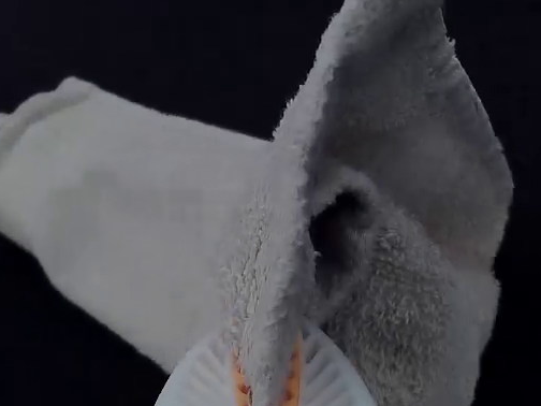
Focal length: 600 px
<question>How far back from the lens is point (89, 168)? (in cm) Just the number.</question>
<answer>28.6</answer>
<question>Tell me which of point (130, 394) and point (209, 90) is more distant from the lens.</question>
<answer>point (209, 90)</answer>
<question>Let me know the depth of the towel at (126, 196). (in cm) Just the number. (Use "NOT_FOUND" if it's out of view.)</question>
<answer>27.2</answer>
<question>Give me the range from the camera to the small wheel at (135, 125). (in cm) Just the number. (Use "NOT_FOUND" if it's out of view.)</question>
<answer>NOT_FOUND</answer>
